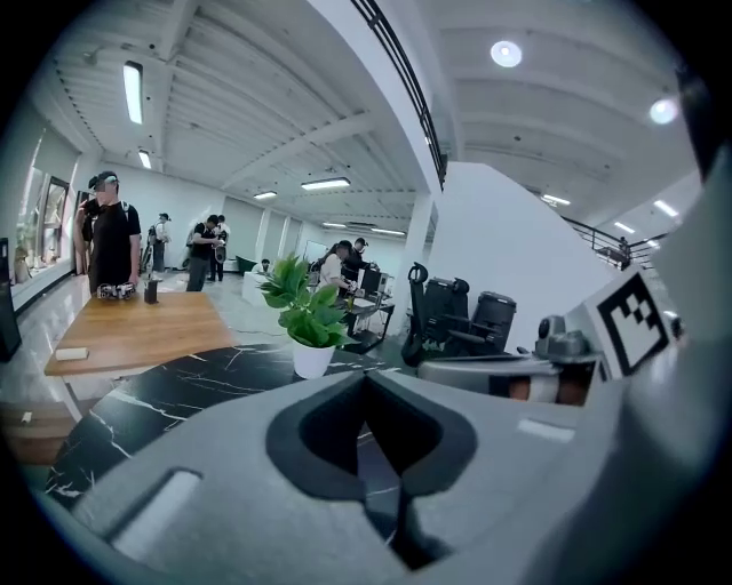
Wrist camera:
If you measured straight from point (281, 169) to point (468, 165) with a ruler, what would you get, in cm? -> roughly 392.2 cm
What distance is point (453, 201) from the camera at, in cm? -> roughly 309.5 cm
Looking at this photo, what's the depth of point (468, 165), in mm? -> roughly 2893 mm
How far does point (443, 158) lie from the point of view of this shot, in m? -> roughly 3.203 m
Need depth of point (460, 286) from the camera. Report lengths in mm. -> roughly 1769 mm
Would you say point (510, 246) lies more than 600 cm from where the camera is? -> no
